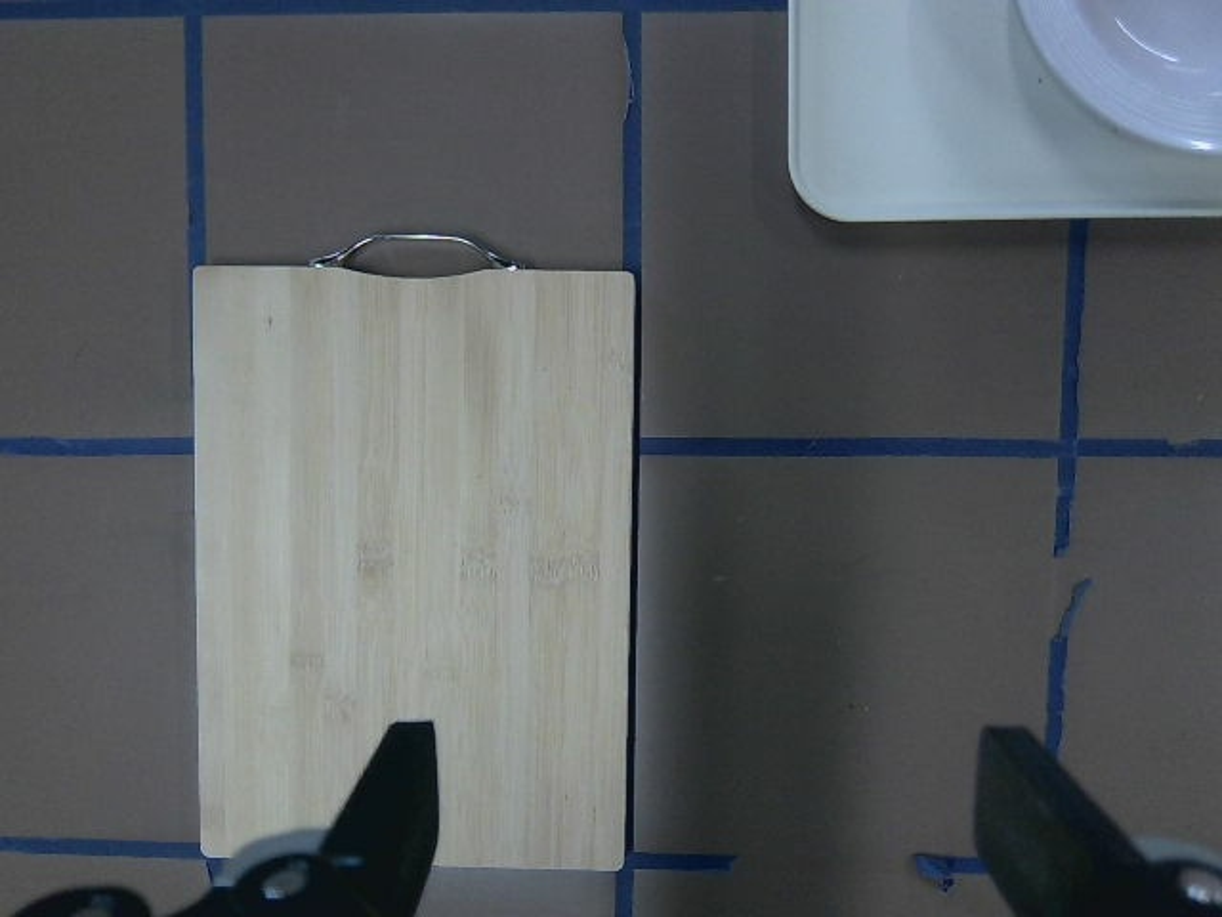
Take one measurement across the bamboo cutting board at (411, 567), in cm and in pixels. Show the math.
Physical span ≈ 24.2 cm
Endpoints: (198, 564), (629, 571)
Apparent span = √((629 − 198)² + (571 − 564)²) = 431 px
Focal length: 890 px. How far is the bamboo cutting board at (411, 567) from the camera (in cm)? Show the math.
Depth = focal length × physical span ÷ apparent span = 890 × 24.2 ÷ 431 = 50.0 cm
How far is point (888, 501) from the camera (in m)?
0.489
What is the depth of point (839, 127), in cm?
47.4
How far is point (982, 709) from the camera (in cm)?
49.4
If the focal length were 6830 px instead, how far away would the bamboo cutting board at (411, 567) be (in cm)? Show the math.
Depth = focal length × physical span ÷ apparent span = 6830 × 24.2 ÷ 431 = 383.5 cm
